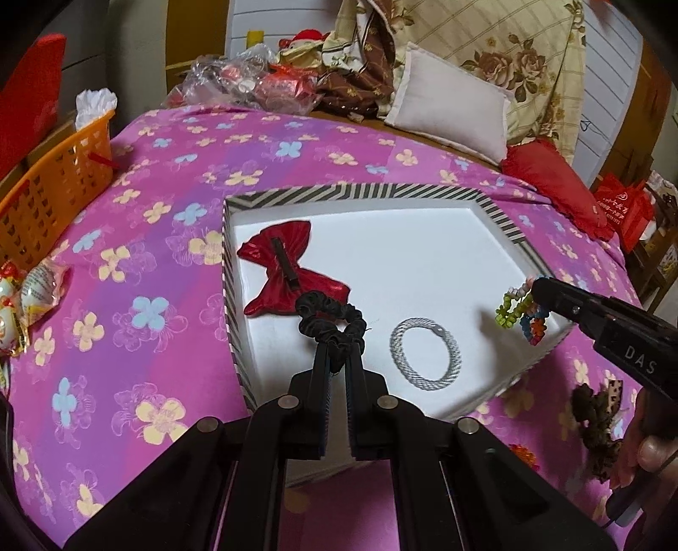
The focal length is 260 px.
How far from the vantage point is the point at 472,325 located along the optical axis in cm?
21.2

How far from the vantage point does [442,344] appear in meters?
0.19

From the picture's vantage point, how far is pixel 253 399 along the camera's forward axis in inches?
5.12

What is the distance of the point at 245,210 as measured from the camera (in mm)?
229

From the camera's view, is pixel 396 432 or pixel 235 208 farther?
pixel 235 208

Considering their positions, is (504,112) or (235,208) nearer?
(235,208)

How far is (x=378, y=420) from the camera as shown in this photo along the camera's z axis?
0.245 feet

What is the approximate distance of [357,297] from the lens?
0.689 ft

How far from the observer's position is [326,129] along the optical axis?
1.490 ft

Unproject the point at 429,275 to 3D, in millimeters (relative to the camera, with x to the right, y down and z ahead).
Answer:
(86, -9, 239)

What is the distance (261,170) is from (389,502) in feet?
1.25

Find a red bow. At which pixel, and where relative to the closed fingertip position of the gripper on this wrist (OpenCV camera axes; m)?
(280, 271), offset (-0.044, -0.044, 0.062)

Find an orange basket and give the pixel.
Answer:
(51, 191)

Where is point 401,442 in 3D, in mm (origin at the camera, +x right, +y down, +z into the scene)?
(17, 44, 61)

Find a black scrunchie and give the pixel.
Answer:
(331,318)

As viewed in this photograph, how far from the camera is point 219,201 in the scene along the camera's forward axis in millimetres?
267

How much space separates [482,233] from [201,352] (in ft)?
1.13

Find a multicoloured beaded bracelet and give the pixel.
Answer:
(519, 312)

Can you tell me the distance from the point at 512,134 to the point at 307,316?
99.9 cm

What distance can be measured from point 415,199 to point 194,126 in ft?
1.54

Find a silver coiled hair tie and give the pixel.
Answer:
(426, 355)

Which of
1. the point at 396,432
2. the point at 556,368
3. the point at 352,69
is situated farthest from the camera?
the point at 352,69
